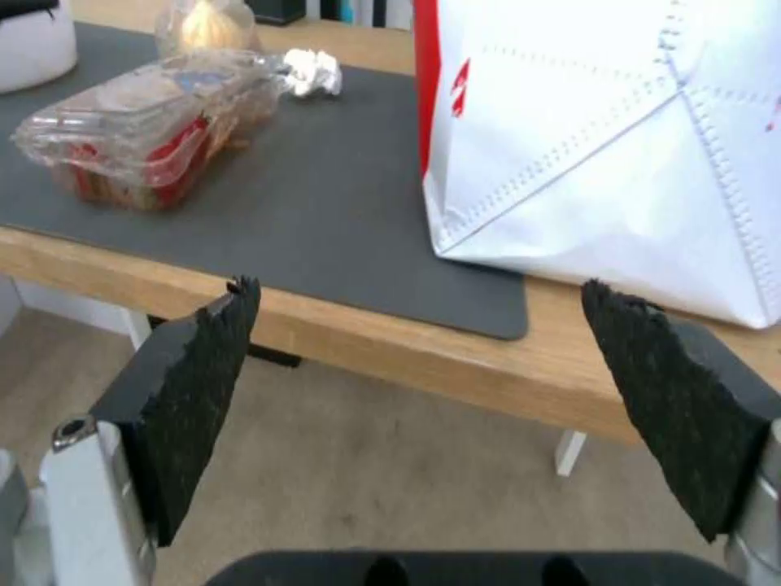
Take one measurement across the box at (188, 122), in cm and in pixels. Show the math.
Physical size ≈ 19.6 cm
Edges: (56, 179), (278, 84)
Size in pixels = √((278 - 56)² + (179 - 84)²) = 241 px
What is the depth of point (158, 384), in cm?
8.4
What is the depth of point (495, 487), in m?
0.98
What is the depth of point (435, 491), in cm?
95.1
